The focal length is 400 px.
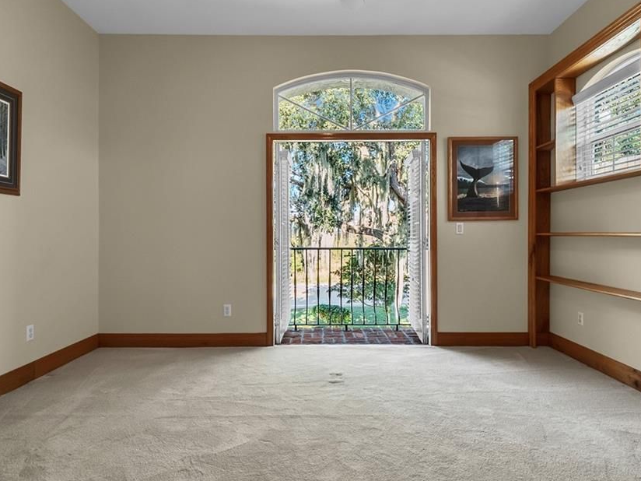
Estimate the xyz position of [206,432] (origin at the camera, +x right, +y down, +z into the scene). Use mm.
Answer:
(-603, 1017, 2129)

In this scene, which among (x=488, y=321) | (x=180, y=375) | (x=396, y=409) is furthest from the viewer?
(x=488, y=321)

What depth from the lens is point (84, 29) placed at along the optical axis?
11.8 feet

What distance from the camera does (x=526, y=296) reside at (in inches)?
148

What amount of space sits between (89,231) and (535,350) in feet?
13.7

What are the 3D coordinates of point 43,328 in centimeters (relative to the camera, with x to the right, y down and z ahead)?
(-211, 67, 309)

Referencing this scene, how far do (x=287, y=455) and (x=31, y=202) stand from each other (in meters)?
2.57

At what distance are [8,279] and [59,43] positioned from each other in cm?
194

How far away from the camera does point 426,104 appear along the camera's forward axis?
385 centimetres

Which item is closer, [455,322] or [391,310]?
[455,322]

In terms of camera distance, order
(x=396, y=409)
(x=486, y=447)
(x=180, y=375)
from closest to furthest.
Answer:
(x=486, y=447), (x=396, y=409), (x=180, y=375)

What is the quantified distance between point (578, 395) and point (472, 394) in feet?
2.20

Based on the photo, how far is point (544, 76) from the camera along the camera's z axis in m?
3.45

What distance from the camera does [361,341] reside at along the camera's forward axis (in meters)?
4.11

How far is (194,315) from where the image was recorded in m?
3.81

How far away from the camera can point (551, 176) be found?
12.0 feet

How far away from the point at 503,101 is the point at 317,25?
1879mm

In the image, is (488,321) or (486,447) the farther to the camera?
(488,321)

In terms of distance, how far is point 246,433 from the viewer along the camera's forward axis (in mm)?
2113

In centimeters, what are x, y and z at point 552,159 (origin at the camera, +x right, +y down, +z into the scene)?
(214, -75, 364)

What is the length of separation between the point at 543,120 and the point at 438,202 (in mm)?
1205

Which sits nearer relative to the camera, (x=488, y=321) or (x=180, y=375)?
(x=180, y=375)

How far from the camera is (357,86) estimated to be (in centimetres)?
392
